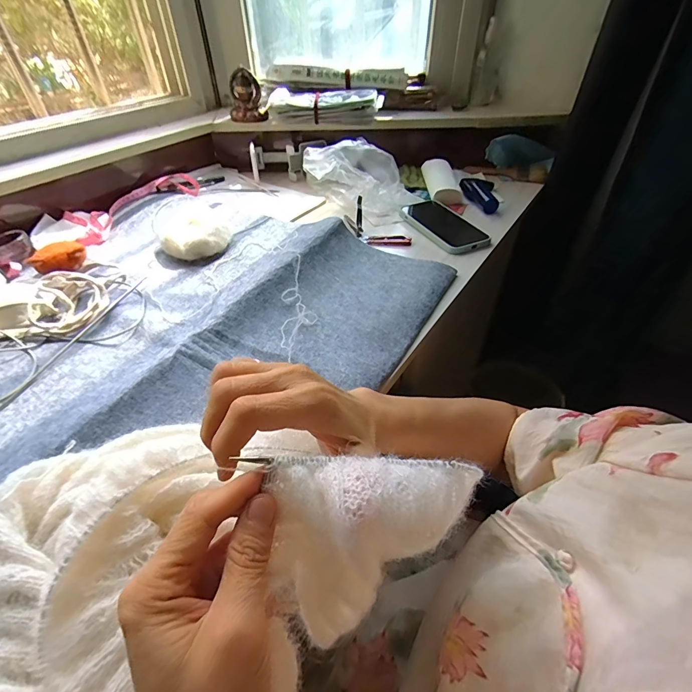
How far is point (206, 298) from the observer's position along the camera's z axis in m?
0.498

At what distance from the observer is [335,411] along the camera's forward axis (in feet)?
0.699

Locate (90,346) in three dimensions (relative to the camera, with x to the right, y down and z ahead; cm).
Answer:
(-29.2, 0.0, 43.6)

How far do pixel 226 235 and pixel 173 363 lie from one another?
0.262 meters

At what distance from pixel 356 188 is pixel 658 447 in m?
0.614

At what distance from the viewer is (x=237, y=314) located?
0.444 m

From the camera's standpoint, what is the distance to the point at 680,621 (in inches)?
7.37

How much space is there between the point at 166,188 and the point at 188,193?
42 millimetres

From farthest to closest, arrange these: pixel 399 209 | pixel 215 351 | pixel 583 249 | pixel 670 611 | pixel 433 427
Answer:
pixel 583 249 > pixel 399 209 > pixel 215 351 > pixel 433 427 > pixel 670 611

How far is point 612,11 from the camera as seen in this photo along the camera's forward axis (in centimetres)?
47.3

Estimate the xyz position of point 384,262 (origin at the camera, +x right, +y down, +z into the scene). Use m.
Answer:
(0.057, -0.123, 0.558)

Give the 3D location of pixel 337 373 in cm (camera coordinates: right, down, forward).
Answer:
(-0.9, 2.8, 38.5)

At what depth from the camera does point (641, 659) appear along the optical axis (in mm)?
184

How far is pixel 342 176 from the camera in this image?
70.1 centimetres

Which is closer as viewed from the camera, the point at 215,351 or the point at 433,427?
the point at 433,427

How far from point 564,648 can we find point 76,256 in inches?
25.70

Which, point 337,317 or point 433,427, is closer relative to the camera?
point 433,427

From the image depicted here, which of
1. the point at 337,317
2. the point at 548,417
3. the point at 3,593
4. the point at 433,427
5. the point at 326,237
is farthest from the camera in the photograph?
the point at 326,237

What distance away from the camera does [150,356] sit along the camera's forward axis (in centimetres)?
41.9

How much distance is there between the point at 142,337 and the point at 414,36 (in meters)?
0.828

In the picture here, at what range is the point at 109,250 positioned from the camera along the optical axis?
60.6 centimetres

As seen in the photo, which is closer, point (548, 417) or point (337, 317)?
point (548, 417)

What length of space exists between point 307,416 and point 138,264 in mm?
474
